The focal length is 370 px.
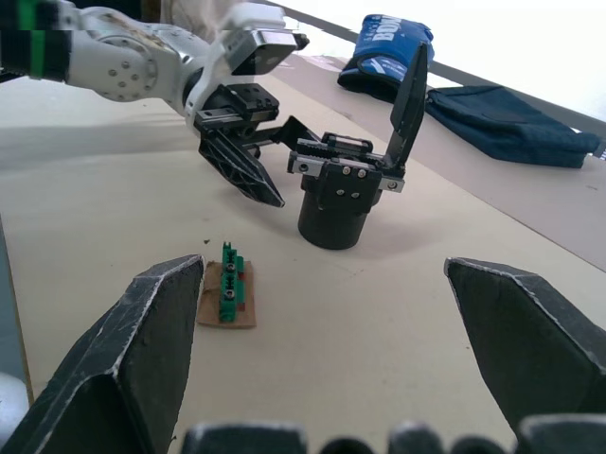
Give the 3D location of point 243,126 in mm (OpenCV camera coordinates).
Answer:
(-48, -78, 287)

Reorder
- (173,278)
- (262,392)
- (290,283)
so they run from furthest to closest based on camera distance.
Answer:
(290,283), (262,392), (173,278)

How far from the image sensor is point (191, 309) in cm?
9.2

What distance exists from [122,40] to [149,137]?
0.10 meters

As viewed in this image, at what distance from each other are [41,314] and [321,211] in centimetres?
16.8

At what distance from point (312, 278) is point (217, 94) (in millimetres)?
160

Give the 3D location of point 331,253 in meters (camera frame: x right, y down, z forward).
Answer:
(0.019, 0.019, 0.266)

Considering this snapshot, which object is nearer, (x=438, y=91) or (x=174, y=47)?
(x=174, y=47)

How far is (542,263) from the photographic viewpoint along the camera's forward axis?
11.83 inches

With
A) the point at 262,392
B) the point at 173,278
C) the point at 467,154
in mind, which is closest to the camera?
the point at 173,278

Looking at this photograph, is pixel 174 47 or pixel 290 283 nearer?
pixel 290 283

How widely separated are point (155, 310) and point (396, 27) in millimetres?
816

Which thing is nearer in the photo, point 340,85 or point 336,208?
point 336,208

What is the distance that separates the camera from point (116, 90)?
297mm

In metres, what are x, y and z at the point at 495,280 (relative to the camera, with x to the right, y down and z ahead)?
(0.042, 0.012, 0.081)

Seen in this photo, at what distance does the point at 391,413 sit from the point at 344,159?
149mm

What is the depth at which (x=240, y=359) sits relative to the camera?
0.18 m

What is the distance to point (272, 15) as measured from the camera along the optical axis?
250 millimetres

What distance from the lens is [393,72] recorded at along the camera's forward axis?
624 millimetres

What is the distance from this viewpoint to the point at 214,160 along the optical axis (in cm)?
28.0

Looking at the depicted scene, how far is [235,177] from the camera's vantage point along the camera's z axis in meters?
0.27

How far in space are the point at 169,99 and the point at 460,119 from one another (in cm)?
41.8

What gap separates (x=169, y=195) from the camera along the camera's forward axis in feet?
0.93
